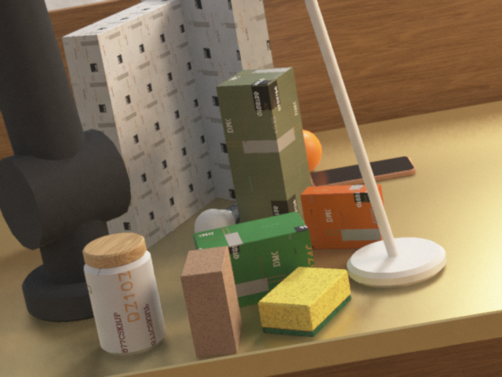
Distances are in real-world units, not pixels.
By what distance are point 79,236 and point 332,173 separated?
0.460m

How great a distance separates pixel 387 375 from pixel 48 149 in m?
0.982

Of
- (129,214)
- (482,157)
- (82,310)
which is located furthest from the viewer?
(482,157)

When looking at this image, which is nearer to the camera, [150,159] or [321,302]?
[321,302]

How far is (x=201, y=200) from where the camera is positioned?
173.1 centimetres

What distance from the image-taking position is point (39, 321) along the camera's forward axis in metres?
1.446

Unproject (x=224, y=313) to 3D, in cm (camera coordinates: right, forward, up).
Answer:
(-2.6, 126.6, -12.6)

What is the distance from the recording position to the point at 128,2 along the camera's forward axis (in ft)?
6.474

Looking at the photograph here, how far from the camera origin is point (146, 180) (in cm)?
161.1

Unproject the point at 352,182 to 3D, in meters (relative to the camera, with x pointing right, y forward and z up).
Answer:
(0.138, 1.717, 0.008)

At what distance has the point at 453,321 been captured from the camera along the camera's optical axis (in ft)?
4.174

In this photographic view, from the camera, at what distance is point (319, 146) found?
179.0 cm

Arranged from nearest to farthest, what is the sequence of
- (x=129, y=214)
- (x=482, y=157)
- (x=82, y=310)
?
(x=82, y=310) → (x=129, y=214) → (x=482, y=157)

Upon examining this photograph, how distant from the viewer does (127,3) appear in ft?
6.475

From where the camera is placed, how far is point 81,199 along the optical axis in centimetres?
140.5

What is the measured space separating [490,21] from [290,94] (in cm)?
57.6

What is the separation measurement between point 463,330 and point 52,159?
19.18 inches

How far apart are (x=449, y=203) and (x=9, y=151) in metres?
0.788

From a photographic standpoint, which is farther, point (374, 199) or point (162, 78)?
point (162, 78)

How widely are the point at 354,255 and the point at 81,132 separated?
340 mm

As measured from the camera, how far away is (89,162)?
4.650 feet

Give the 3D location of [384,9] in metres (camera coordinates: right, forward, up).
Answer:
(0.211, 1.992, 0.282)

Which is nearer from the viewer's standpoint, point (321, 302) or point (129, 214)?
point (321, 302)
